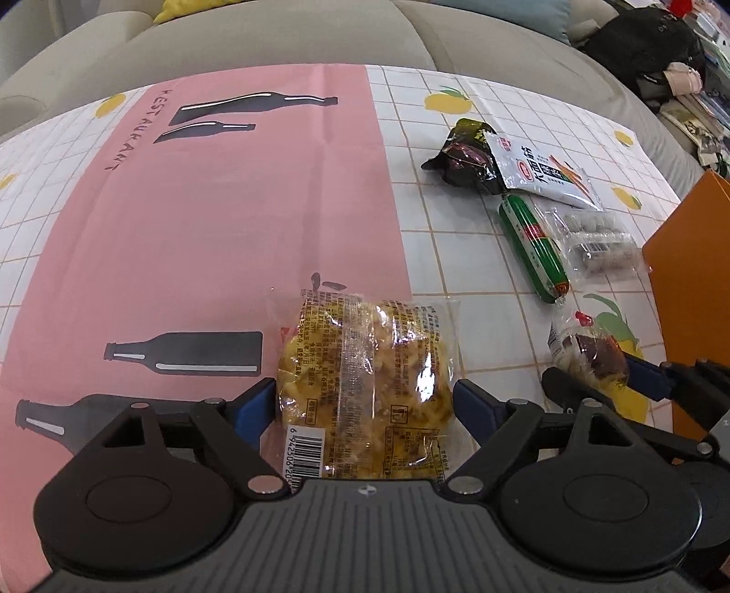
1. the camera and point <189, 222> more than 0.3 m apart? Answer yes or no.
No.
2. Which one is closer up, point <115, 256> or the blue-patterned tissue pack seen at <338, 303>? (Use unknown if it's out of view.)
unknown
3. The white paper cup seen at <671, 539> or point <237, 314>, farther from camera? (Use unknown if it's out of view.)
unknown
